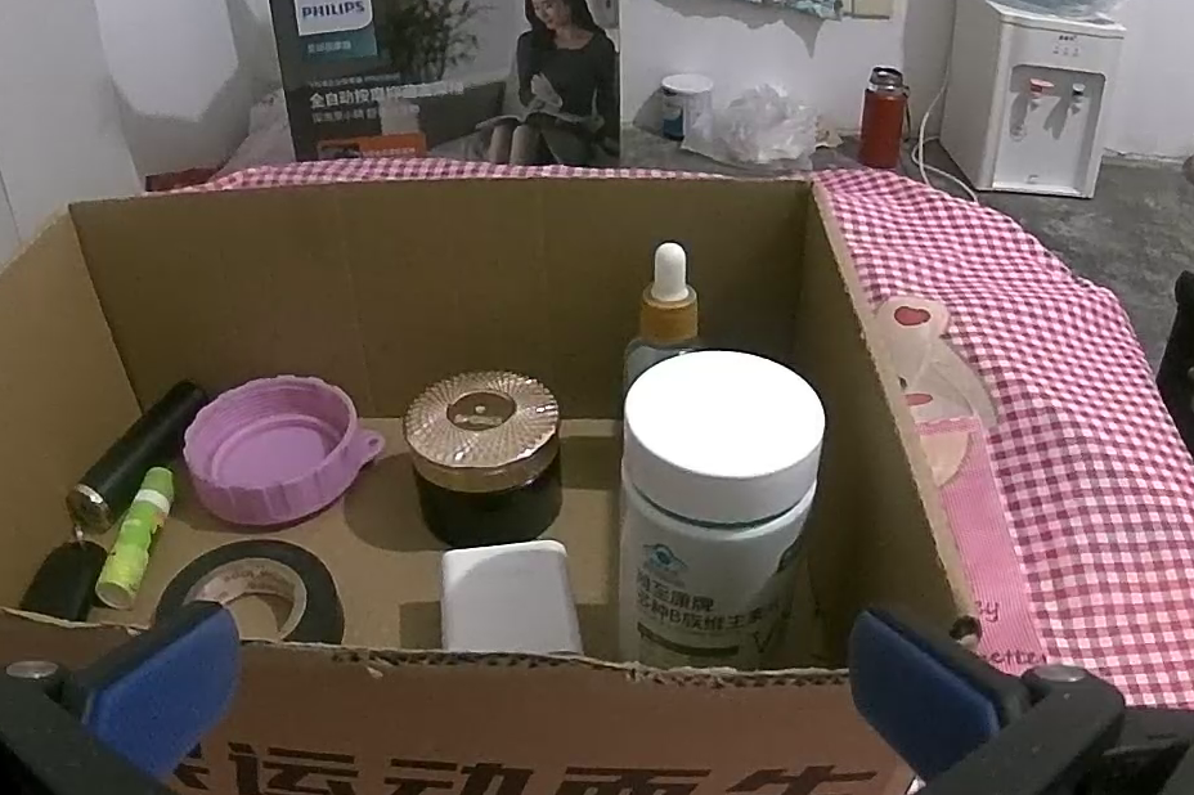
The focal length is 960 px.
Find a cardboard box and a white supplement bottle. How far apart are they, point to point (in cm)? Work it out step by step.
Cardboard box: pixel (387, 748), depth ~ 20.9 cm
White supplement bottle: pixel (723, 429), depth ~ 25.0 cm
Difference across the image ~ 11.0 cm
Depth difference = 25.0 - 20.9 = 4.1 cm
Distance = sqrt(difference across the image**2 + depth difference**2) = sqrt(11.0**2 + 4.1**2) = 11.7 cm
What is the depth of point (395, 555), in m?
0.37
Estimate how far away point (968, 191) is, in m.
1.59
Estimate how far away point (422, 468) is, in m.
0.35
